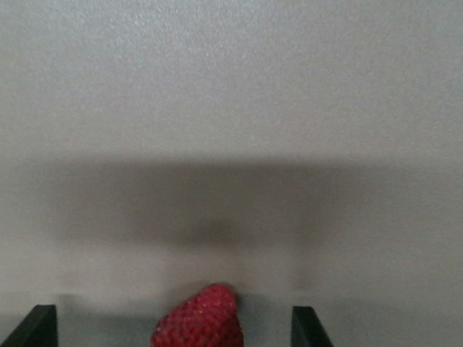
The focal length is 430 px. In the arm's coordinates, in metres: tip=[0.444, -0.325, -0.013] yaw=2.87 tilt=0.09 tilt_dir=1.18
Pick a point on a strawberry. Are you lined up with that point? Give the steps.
Strawberry: pixel (199, 339)
Where the gripper would land: (174, 318)
Error right in the picture ≈ 0.010 m
Error up in the picture ≈ 0.008 m, after correcting for the viewing angle (in raw pixels, the point is below the landing spot)
Picture right, in the arm's axes = (cos(yaw), sin(yaw)) = (cos(2.87), sin(2.87)) = (-0.963, 0.268)
Picture up, in the arm's axes = (-sin(yaw), cos(yaw)) = (-0.268, -0.963)
Move = error right × picture right + error up × picture up = 0.010 × (-0.963, 0.268) + 0.008 × (-0.268, -0.963) = (-0.012, -0.005) m
Goal = tip + move = (0.444, -0.325) + (-0.012, -0.005) = (0.432, -0.330) m
Distance to move = √((-0.012)² + (-0.005)²) = 0.013 m
Lined up (within 0.02 m)? 0.013 < 0.02, so yes
